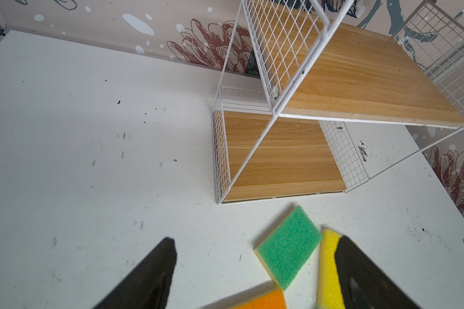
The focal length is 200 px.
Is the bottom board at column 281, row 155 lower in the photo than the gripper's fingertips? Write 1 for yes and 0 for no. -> 0
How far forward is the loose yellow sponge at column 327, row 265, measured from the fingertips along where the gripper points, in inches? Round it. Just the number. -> 6
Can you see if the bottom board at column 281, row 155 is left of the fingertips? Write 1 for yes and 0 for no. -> 0
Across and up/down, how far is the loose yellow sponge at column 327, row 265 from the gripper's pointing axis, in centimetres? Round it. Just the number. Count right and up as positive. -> 13, -26
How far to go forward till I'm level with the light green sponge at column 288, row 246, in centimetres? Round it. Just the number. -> 16
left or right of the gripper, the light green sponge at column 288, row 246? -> right
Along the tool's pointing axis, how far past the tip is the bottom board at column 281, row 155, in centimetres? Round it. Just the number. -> 31
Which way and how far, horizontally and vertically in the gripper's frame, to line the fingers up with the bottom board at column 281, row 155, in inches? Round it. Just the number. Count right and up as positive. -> 3, -6
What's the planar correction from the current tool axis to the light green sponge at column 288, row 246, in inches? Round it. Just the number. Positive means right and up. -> 2, -9
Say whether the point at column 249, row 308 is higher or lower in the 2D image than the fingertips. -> lower
